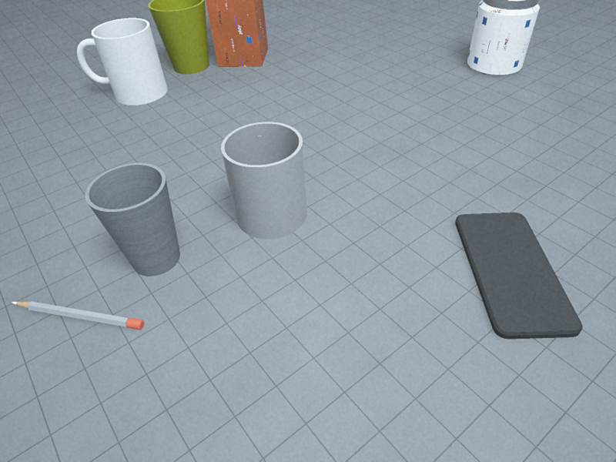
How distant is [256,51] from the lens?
0.729m

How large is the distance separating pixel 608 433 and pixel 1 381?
44.9cm

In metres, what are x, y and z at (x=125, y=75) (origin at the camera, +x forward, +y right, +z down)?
(0.636, -0.263, -0.223)

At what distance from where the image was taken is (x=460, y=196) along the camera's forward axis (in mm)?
482

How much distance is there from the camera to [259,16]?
0.718 meters

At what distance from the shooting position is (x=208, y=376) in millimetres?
344

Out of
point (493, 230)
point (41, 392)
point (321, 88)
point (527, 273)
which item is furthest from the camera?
point (321, 88)

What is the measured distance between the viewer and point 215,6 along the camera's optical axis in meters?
0.684

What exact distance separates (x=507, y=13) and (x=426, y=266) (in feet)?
1.396

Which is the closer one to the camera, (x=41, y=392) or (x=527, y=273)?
(x=41, y=392)

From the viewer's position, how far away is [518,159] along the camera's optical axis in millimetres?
527

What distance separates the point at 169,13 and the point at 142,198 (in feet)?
1.260

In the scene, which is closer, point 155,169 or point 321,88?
point 155,169

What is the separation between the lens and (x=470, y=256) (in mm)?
409

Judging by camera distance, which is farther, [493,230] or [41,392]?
[493,230]

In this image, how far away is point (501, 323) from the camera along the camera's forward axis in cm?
35.6

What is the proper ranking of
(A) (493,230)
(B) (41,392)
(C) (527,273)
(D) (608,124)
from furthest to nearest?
(D) (608,124), (A) (493,230), (C) (527,273), (B) (41,392)

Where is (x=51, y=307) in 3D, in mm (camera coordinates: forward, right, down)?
(389, -226, 67)

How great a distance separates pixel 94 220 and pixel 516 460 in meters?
0.447

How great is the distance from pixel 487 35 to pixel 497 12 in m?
0.033

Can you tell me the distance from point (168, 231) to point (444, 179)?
308 mm

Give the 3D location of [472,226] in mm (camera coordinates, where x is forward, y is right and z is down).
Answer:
(436, 162, -4)

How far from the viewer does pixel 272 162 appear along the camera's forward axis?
47.1 centimetres
